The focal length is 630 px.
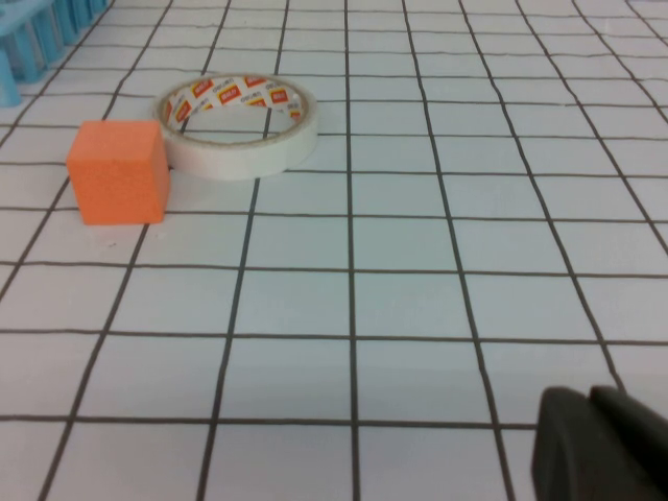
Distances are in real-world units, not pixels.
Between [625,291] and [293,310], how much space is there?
13.8cm

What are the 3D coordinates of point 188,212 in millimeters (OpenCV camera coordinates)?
(-63, -21, 291)

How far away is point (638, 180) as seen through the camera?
1.063 feet

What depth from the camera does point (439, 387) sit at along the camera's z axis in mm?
223

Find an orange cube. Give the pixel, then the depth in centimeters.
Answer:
(118, 171), 26.6 centimeters

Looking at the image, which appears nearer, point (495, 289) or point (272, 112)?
point (495, 289)

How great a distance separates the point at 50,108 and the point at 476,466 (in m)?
0.29

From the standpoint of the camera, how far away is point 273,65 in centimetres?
40.8

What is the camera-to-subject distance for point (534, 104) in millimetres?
379

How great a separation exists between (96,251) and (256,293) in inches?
2.87

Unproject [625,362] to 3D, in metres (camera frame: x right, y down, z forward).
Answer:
(0.111, 0.039, 0.235)

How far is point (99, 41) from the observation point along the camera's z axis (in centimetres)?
42.4

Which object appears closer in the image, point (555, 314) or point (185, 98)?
point (555, 314)

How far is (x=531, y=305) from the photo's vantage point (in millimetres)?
255

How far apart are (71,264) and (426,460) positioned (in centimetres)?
16.2

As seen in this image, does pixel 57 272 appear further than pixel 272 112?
No

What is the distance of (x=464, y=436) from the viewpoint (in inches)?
8.24

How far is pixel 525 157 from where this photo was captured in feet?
1.10
